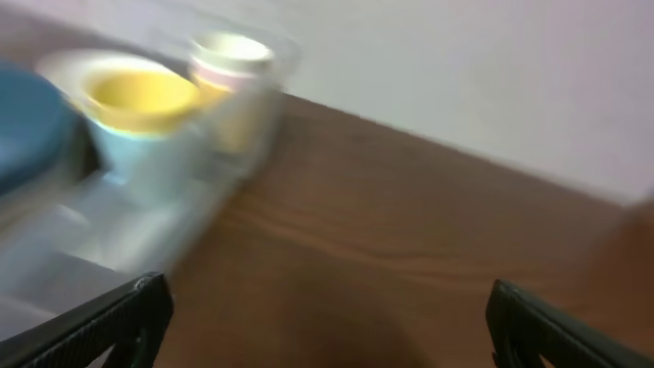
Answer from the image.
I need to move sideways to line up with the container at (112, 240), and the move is 16.8 centimetres to the left.
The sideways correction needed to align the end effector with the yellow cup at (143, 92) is 14.4 centimetres to the left.
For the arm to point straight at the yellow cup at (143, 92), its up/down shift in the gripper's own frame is 2.8 centimetres up.
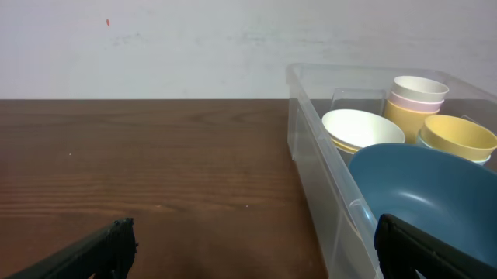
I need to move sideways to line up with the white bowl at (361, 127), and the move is 17.7 centimetres to the right.
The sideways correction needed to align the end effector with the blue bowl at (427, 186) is 20.1 centimetres to the right.
